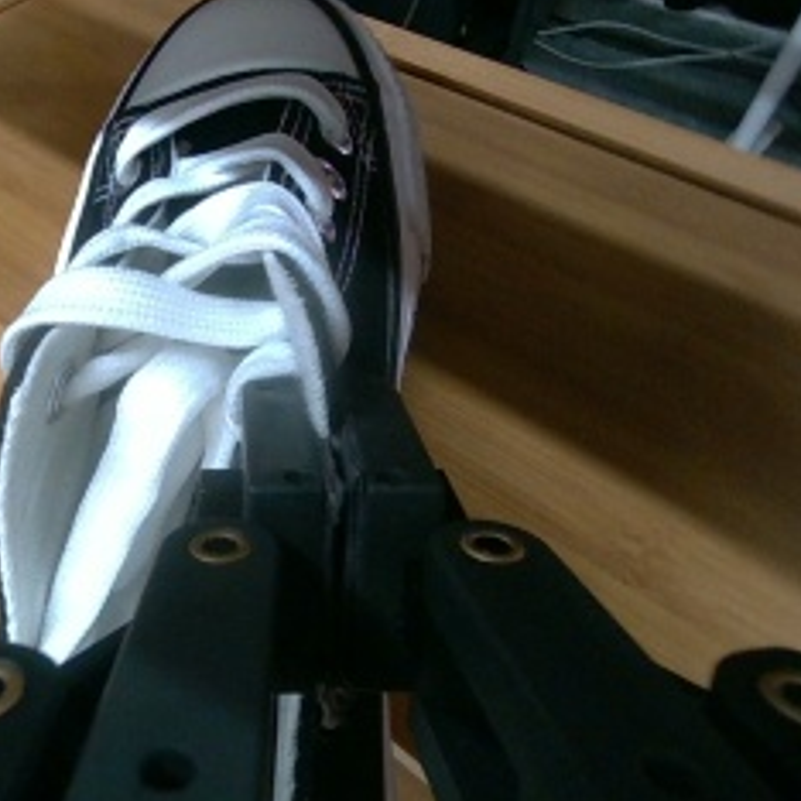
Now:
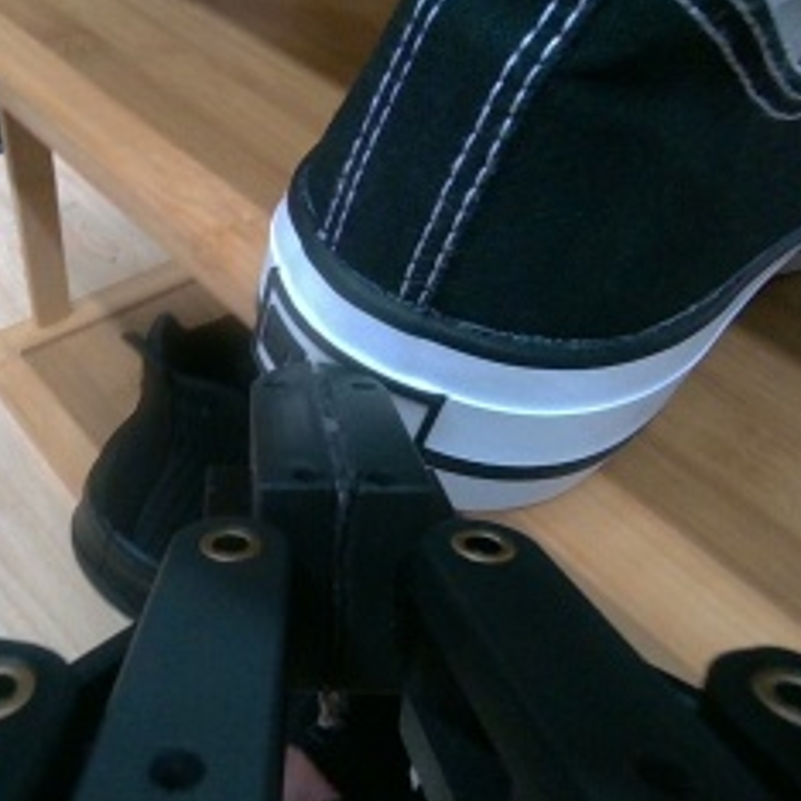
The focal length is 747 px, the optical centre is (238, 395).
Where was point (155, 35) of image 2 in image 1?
out of view
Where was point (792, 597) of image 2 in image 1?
hidden
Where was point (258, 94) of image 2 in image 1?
[16, 196]
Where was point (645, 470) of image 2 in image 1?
hidden
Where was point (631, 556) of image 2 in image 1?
hidden
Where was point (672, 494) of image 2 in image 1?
hidden
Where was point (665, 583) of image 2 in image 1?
hidden
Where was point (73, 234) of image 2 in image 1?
out of view
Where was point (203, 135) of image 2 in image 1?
out of view
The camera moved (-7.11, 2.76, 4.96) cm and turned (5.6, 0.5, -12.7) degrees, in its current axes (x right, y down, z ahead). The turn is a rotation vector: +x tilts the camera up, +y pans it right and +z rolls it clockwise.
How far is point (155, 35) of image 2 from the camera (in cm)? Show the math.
Match in image 1: out of view, so can't triangulate
Depth by eye ≈ 23.4 cm
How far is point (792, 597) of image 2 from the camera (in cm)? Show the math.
Match in image 1: hidden, so can't triangulate
Depth by eye ≈ 11.6 cm
